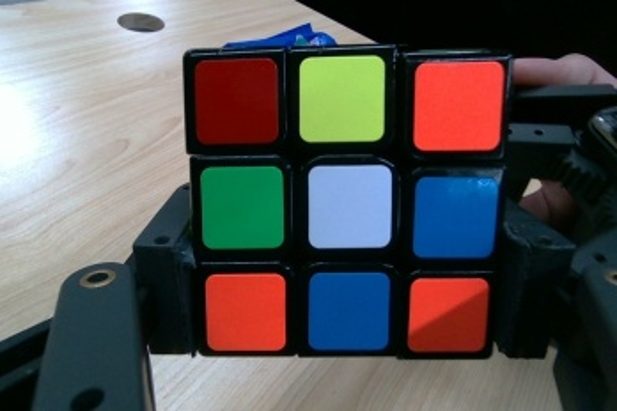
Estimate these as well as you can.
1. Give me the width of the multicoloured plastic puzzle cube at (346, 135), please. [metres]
Around 0.060 meters.
